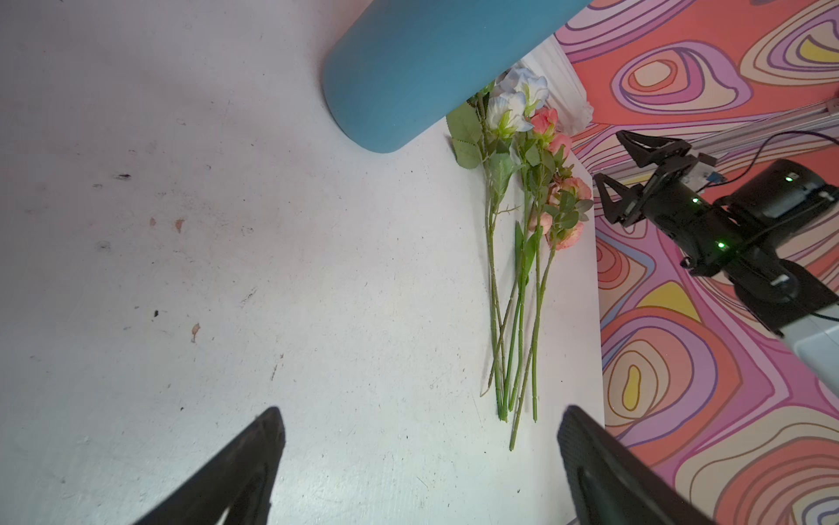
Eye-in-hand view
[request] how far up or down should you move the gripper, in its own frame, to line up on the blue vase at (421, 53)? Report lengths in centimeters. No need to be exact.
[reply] Up 11 cm
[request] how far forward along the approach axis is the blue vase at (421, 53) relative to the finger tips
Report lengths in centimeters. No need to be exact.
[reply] 17 cm
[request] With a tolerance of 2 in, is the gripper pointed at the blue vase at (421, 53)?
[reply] No
